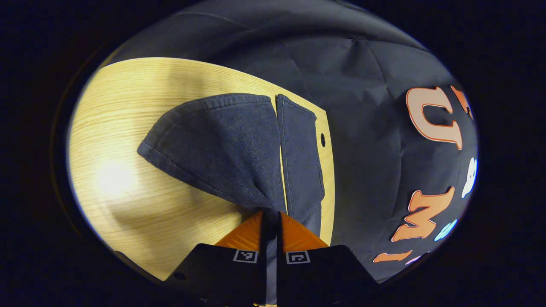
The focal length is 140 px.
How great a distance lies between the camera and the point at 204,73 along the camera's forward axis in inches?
5.08

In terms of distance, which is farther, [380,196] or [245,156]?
[380,196]

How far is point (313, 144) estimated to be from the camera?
0.395 m

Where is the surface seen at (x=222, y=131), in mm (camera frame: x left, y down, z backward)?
(60, -34, -153)

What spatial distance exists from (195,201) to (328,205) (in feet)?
1.907

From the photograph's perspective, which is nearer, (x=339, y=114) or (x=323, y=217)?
(x=323, y=217)

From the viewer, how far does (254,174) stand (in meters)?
0.187

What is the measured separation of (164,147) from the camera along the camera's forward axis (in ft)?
0.322

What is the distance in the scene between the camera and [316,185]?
38.8cm

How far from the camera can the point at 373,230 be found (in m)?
0.468

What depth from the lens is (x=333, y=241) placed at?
2.154ft

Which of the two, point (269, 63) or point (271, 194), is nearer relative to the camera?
point (271, 194)

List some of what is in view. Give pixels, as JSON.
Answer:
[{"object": "light wooden table", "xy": [128, 128]}]

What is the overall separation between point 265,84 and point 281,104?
0.187 feet

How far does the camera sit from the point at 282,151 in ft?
0.837

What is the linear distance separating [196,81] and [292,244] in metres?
0.209

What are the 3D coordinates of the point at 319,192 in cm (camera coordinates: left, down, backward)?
(-15.1, 13.0, -40.5)

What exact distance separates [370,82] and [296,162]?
23.50 inches
